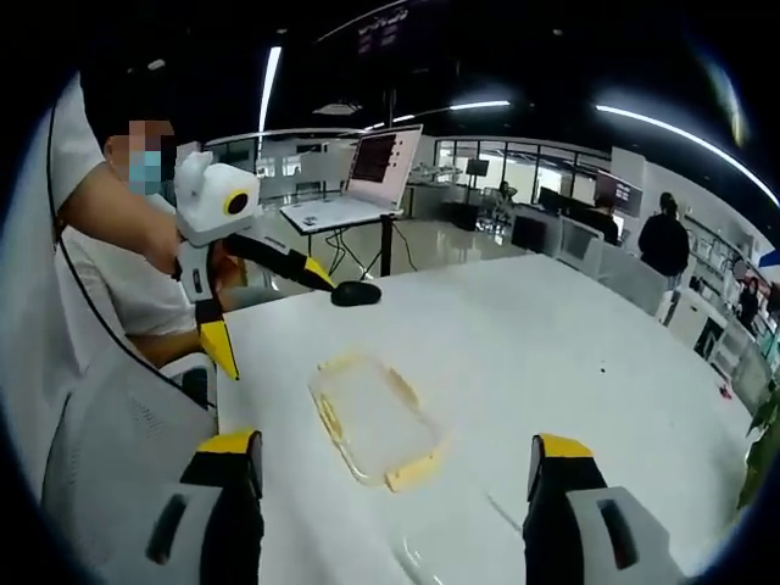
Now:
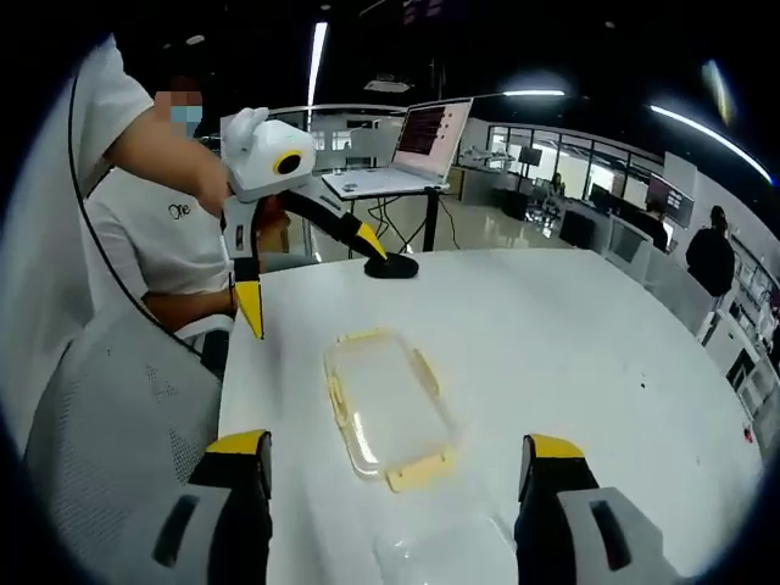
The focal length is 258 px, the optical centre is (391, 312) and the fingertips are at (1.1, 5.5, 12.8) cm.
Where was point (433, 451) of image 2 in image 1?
[423, 452]
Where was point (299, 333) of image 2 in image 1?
[275, 366]
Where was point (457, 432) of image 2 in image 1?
[441, 434]
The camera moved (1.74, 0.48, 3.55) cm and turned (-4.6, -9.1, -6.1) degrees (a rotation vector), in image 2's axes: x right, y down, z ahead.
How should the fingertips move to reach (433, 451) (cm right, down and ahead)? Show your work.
Same point in image 1: (423, 452)
Lens distortion: too large to triangulate
Estimated depth ≈ 21.5 cm
Right of the camera ≈ 4.0 cm
Down from the camera ≈ 13.1 cm
From the fingertips = (right, down, depth) − fingertips = (4.0, 13.1, 21.5) − (1.1, 5.5, 12.8) = (2.9, 7.6, 8.7) cm
Is that point where the fingertips would close? no
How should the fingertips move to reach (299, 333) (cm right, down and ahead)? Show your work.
Same point in image 1: (275, 366)
Lens distortion: too large to triangulate
Estimated depth ≈ 33.9 cm
Right of the camera ≈ -12.7 cm
Down from the camera ≈ 2.9 cm
From the fingertips = (right, down, depth) − fingertips = (-12.7, 2.9, 33.9) − (1.1, 5.5, 12.8) = (-13.8, -2.6, 21.1) cm
Is that point where the fingertips would close? no
